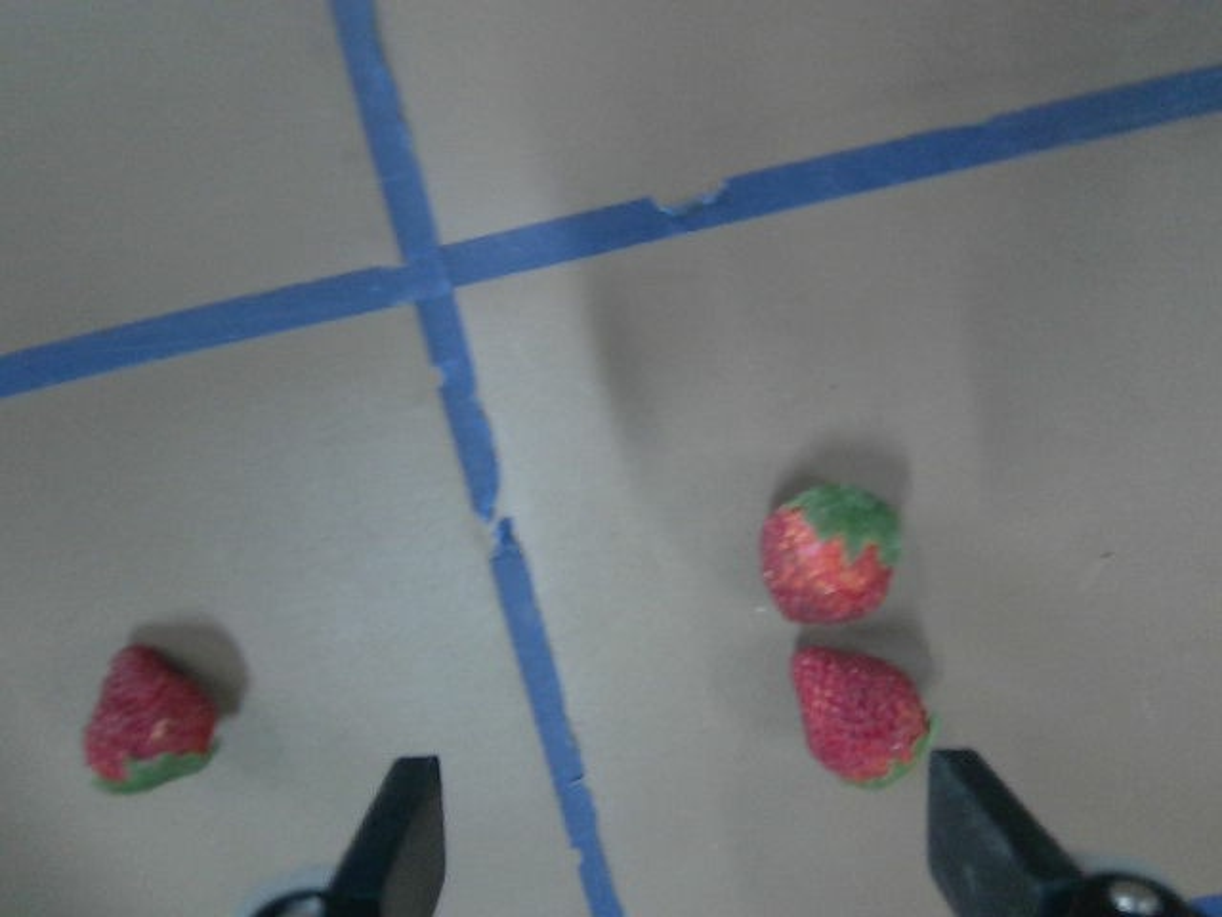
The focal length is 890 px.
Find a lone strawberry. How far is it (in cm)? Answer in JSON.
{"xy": [149, 723], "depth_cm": 21.9}
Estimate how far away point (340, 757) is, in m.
0.25
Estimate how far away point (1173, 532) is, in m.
0.22
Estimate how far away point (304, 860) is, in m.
0.26
